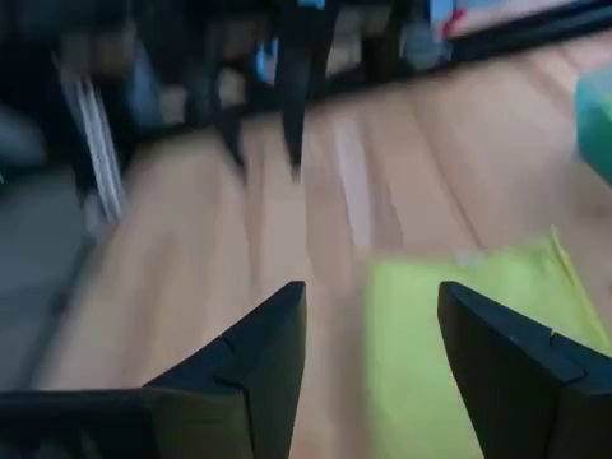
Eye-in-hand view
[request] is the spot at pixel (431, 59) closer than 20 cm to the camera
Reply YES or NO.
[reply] NO
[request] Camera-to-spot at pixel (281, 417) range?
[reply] 7.7 cm
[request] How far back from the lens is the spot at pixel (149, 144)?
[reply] 59.7 cm
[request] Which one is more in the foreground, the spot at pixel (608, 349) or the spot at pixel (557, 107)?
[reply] the spot at pixel (608, 349)
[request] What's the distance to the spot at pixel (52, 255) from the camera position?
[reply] 47.7 cm
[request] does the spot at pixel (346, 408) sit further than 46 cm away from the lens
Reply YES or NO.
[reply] NO
